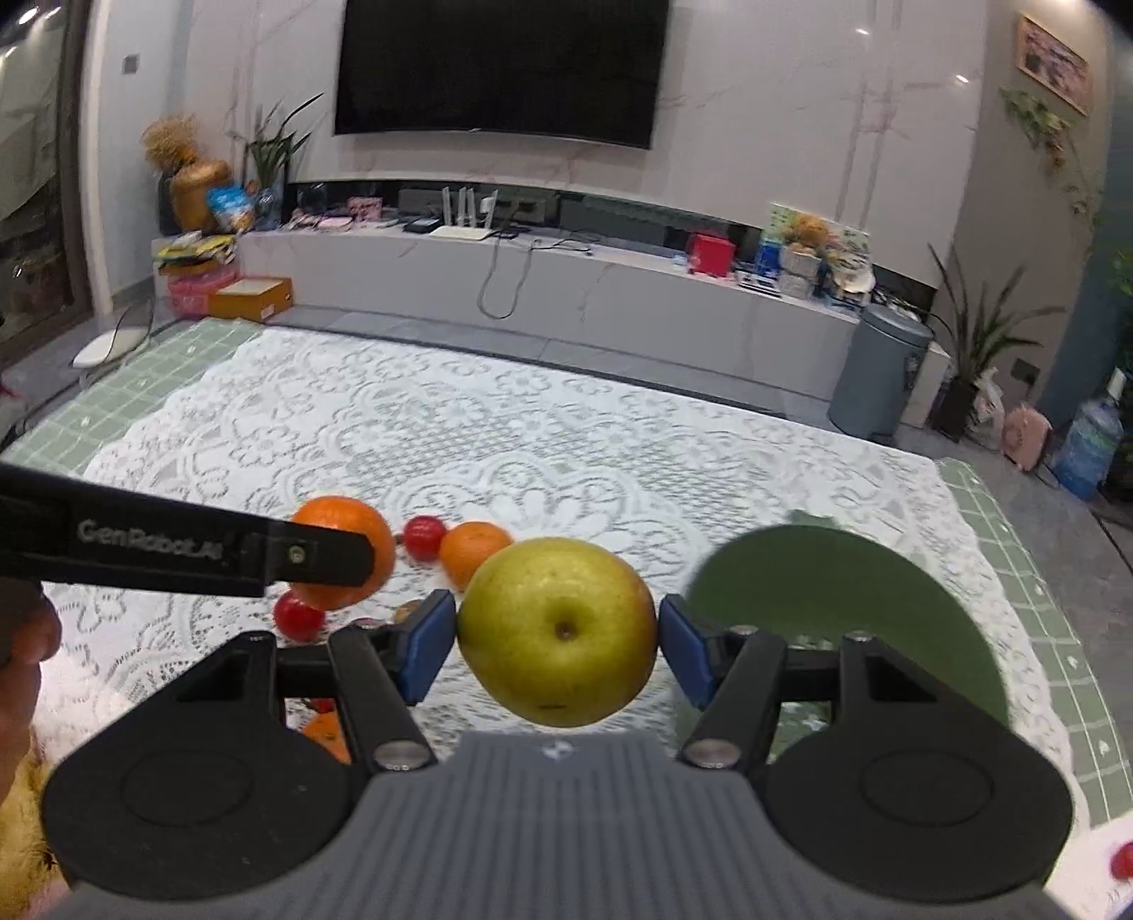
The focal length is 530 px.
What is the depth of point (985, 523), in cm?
46.5
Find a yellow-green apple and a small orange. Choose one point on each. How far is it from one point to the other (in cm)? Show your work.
Yellow-green apple: pixel (556, 624), depth: about 12.7 cm
Small orange: pixel (466, 548), depth: about 31.6 cm
Difference across the image: about 5.6 cm
Depth difference = 31.6 - 12.7 = 18.9 cm
Distance = sqrt(difference across the image^2 + depth difference^2) = sqrt(5.6^2 + 18.9^2) = 19.7 cm
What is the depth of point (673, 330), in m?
1.694
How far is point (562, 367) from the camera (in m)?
1.634
